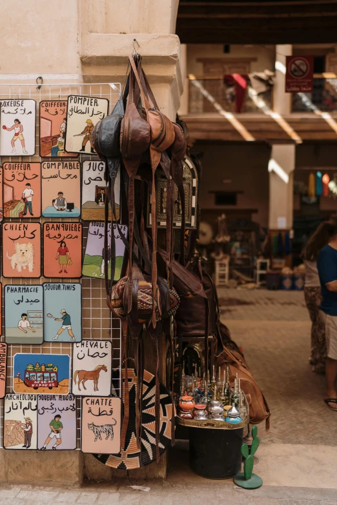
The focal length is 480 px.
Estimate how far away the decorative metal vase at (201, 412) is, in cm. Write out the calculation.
Endpoints: (200, 403), (200, 419)
True span: about 10.8 cm
Span in the image = 419 - 403 = 16 px
Distance from the camera = focal length * true span / span in the image = 480 * 10.8 / 16 = 324.0 cm
